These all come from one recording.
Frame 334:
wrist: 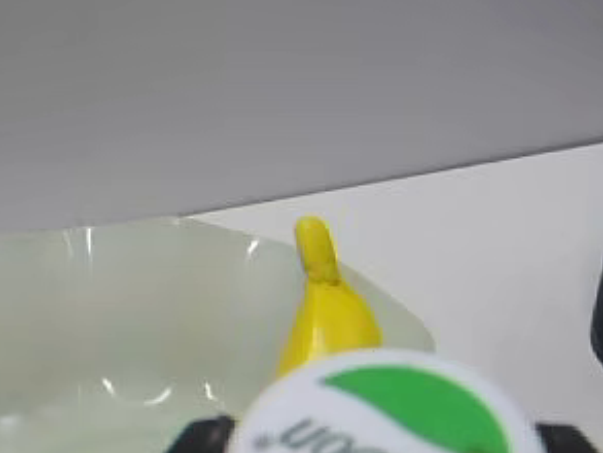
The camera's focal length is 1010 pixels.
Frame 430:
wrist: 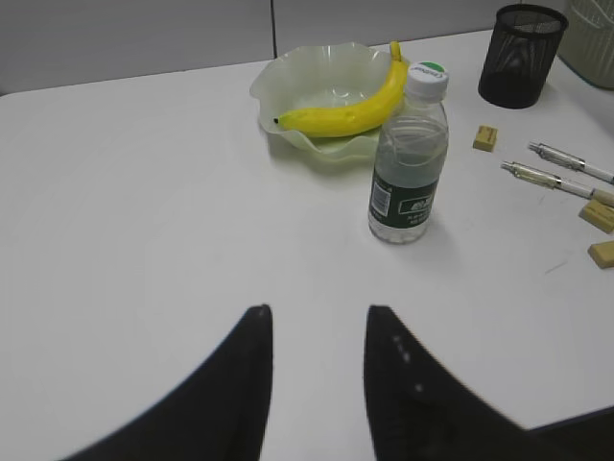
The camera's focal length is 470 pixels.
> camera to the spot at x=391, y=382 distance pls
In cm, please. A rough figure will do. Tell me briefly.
The camera is 9 cm from the spot at x=391, y=382.
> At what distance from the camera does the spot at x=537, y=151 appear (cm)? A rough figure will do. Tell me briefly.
Estimated at 55 cm.
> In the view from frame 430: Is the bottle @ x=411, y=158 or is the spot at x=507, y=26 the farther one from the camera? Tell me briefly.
I'd go with the spot at x=507, y=26.
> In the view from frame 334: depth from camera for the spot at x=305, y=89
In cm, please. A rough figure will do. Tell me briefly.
Close to 49 cm.
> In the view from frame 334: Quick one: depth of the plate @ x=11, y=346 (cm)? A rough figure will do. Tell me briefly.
I'd say 37 cm.
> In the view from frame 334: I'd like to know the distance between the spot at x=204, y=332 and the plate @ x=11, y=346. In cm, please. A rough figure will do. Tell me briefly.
Around 7 cm.
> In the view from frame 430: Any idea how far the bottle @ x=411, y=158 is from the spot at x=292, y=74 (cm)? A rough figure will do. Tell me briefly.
I'd say 28 cm.
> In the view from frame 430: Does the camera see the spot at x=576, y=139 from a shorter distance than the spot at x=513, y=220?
no
